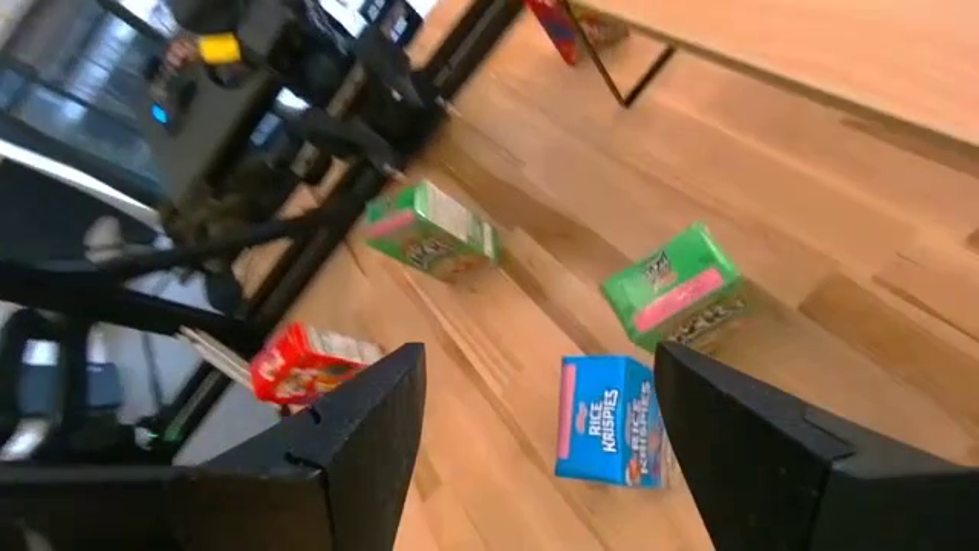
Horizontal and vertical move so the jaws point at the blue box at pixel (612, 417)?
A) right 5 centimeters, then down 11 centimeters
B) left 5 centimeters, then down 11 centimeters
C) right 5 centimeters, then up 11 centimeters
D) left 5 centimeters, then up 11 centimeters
A
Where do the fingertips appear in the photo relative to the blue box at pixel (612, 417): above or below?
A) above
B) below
A
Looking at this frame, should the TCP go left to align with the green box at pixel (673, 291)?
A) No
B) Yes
A
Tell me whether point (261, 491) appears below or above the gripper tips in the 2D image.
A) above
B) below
B
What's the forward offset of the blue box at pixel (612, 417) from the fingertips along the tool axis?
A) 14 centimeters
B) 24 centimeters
A
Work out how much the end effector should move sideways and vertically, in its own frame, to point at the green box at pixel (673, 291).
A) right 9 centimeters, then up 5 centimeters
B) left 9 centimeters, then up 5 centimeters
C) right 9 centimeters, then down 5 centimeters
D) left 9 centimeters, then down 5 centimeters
C
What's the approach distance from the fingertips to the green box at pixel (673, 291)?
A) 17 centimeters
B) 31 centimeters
A
